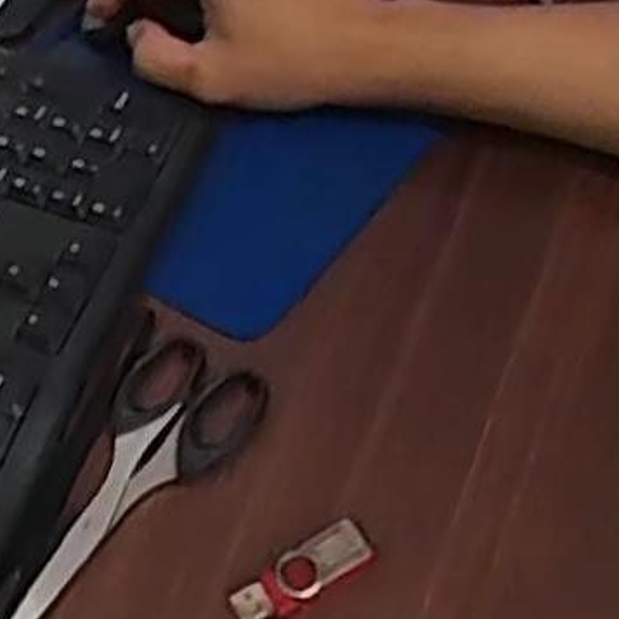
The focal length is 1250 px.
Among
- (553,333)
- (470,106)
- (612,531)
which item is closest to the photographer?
(612,531)

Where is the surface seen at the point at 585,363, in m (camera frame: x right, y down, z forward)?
(0.108, 0.021, 0.495)

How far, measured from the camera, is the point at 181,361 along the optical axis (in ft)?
1.689

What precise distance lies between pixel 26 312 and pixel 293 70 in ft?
0.531

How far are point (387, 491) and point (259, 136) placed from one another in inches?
7.26

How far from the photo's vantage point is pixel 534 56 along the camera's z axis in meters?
0.535

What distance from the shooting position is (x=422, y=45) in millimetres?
548

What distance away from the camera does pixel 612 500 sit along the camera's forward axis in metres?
0.464

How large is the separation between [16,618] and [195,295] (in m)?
0.149

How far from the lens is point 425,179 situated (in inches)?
21.57

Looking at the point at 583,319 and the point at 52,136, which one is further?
the point at 52,136

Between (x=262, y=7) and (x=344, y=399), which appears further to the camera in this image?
(x=262, y=7)

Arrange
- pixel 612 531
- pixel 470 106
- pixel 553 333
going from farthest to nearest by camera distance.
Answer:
pixel 470 106 > pixel 553 333 > pixel 612 531

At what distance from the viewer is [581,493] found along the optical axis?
466 millimetres

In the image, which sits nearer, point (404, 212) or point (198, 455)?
point (198, 455)

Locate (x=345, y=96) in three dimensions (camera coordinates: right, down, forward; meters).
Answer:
(0.017, -0.098, 0.568)

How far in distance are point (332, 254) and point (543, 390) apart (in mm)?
111

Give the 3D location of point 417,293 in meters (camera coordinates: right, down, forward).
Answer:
(0.044, -0.007, 0.518)

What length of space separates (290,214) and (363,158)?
0.144 feet

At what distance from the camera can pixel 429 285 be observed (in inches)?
20.49

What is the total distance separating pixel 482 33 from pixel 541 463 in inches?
7.52

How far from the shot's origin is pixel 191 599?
45.5 centimetres

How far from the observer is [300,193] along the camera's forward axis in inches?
21.77
